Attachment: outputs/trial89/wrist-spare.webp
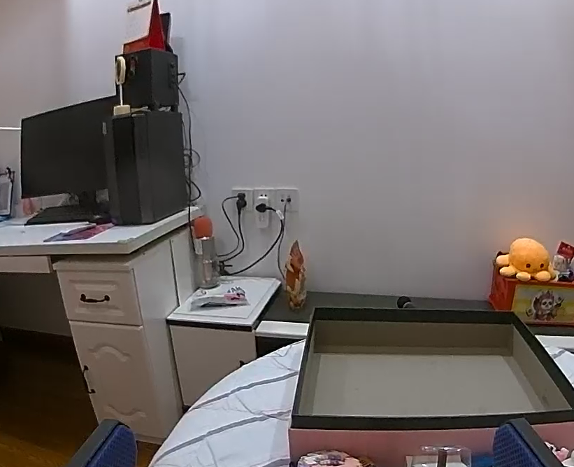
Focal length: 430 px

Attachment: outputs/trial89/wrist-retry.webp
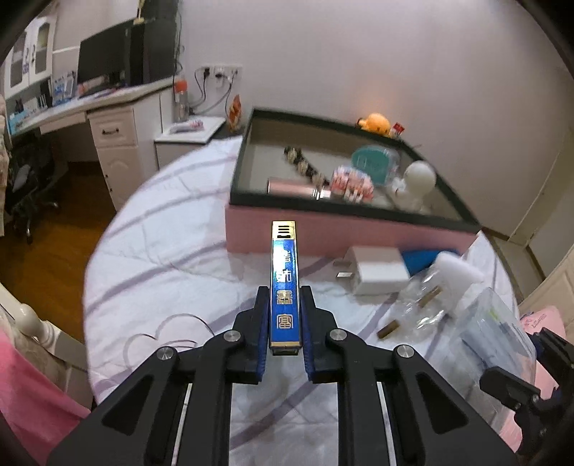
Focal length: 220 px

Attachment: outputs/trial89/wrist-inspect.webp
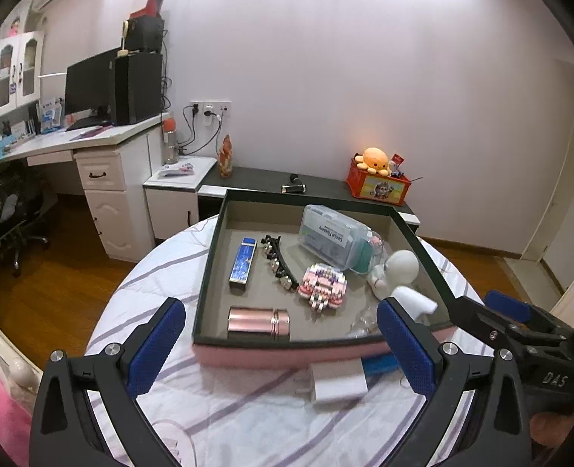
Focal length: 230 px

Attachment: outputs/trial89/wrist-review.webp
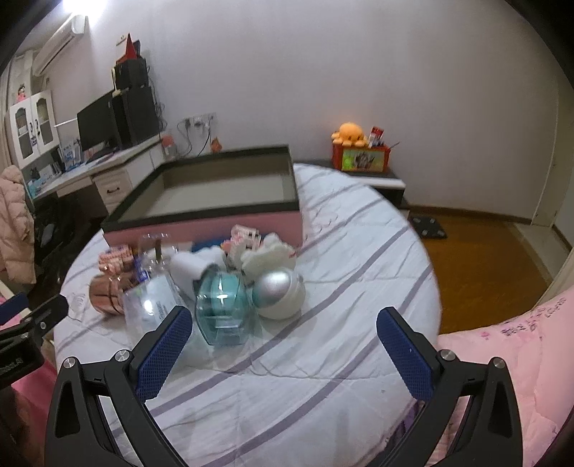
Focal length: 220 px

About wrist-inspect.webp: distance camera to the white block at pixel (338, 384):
0.17 m
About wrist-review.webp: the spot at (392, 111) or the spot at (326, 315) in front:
the spot at (326, 315)
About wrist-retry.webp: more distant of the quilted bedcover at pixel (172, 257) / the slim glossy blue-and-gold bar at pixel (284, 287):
the quilted bedcover
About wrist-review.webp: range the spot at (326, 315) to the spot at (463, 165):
1.90 m
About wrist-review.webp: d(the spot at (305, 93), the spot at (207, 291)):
1.35 m
